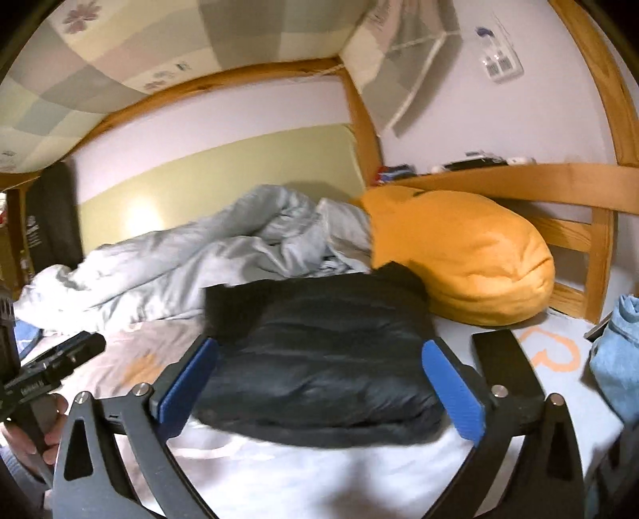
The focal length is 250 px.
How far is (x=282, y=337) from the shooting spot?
0.24 metres

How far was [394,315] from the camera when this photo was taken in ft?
0.86

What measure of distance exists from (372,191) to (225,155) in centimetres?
62.5

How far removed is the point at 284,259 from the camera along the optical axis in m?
0.70

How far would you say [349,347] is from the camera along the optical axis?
0.22 m

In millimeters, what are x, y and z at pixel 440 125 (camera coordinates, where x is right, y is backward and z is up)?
(357, -567, 414)

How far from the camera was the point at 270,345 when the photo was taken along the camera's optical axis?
234 mm

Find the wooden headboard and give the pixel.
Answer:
[559, 179]

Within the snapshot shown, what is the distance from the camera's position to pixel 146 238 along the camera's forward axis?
690 mm

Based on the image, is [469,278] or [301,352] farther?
[469,278]

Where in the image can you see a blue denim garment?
(615, 351)

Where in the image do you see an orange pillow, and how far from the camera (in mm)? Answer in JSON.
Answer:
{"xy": [471, 255], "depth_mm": 290}

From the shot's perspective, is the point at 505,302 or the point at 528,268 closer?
the point at 528,268

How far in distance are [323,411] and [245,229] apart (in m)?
0.69

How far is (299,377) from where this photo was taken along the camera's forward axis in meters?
0.20

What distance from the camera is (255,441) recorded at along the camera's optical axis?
0.22 meters

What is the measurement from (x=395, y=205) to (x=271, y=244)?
0.37 m

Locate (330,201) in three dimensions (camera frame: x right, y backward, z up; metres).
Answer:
(0.038, -0.688, 0.187)

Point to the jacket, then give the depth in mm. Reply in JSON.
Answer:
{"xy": [328, 351], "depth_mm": 219}

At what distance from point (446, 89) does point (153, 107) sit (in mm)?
1146

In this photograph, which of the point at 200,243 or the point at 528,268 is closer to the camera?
the point at 528,268
